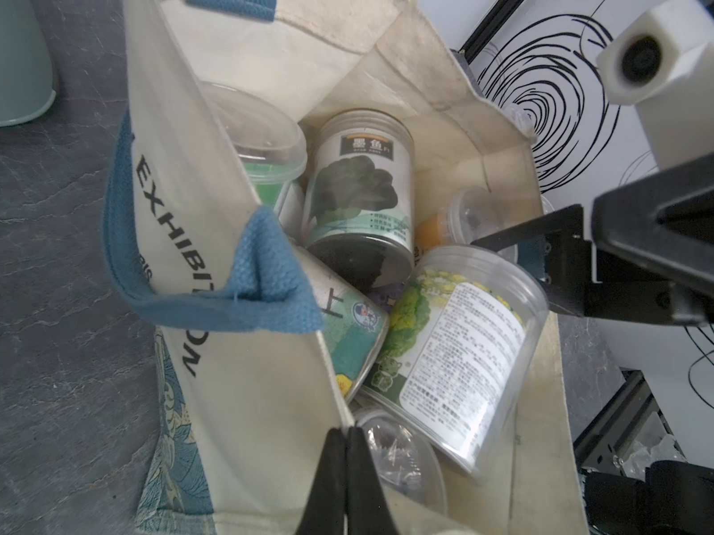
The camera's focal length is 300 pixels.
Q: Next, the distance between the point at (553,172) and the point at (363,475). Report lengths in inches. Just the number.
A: 28.9
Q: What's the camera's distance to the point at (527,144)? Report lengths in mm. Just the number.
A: 229
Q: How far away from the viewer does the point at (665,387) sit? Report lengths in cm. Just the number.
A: 56.0
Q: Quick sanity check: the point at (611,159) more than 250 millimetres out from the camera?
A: yep
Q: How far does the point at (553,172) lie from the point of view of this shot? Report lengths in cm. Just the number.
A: 64.1
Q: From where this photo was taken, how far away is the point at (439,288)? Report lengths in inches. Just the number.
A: 6.7
